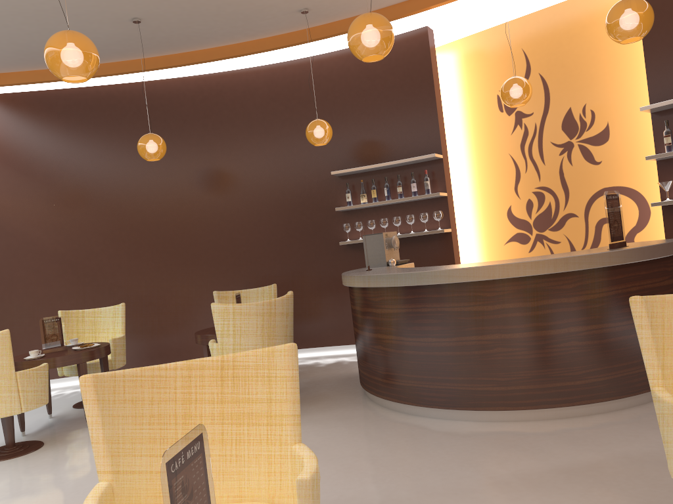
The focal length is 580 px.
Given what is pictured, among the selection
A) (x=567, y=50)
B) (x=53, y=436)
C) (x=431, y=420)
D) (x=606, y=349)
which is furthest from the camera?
(x=567, y=50)

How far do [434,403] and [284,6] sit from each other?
4464 mm

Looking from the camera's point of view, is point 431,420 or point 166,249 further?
point 166,249

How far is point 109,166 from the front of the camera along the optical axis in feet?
24.8

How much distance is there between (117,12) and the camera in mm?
5951

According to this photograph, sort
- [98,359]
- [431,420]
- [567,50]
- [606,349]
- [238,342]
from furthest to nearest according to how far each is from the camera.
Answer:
[567,50] → [98,359] → [238,342] → [431,420] → [606,349]

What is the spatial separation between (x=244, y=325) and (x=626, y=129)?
4575 mm

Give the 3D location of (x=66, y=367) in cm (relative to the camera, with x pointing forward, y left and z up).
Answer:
(601, 279, -119)

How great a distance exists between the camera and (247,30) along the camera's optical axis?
6.83 metres

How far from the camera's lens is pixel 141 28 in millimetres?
6423

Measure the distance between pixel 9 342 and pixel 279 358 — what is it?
3316 mm

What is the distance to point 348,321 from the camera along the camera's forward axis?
739 centimetres

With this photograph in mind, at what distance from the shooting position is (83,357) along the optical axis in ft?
17.1

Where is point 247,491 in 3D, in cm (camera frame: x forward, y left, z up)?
(211, 32, -87)

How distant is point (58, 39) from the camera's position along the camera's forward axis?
10.8 ft

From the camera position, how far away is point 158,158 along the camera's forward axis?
242 inches

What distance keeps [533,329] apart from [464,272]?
59 cm

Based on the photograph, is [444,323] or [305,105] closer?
[444,323]

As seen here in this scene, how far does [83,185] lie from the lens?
7.52 meters

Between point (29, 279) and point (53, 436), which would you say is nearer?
point (53, 436)

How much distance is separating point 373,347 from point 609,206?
2064 mm

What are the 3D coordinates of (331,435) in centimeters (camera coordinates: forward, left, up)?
(420, 4, -132)

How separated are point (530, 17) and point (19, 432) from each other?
6945 millimetres
